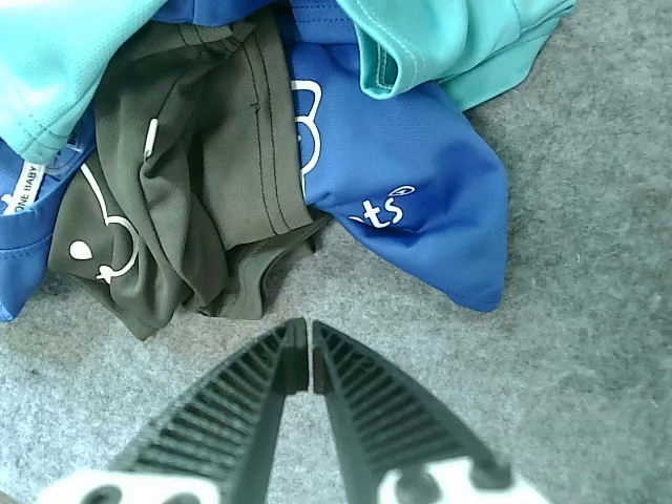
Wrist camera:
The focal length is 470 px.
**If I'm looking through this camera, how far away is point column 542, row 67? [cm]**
approx. 24.0 cm

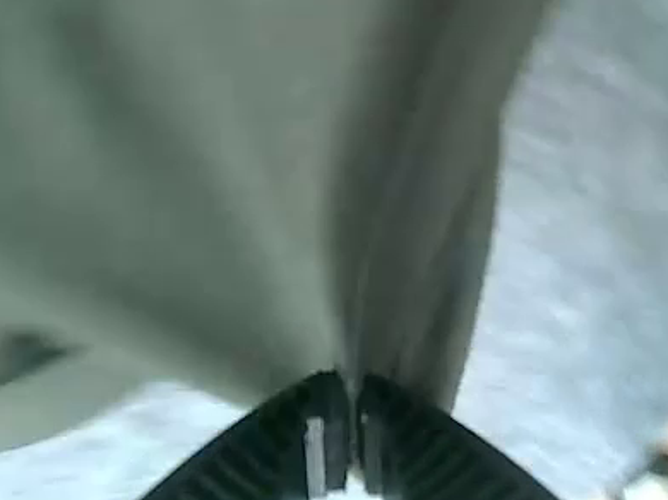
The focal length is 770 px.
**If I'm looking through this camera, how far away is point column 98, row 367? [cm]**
approx. 17.2 cm

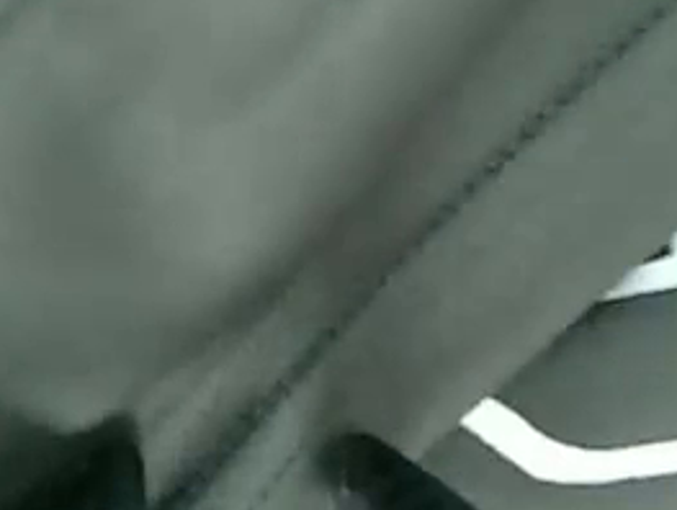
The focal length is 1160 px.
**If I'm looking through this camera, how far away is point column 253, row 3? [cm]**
approx. 11.8 cm

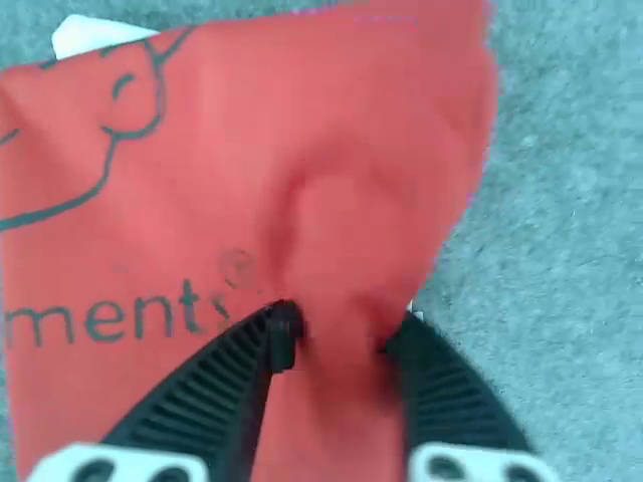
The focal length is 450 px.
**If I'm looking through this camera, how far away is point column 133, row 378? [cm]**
approx. 14.6 cm

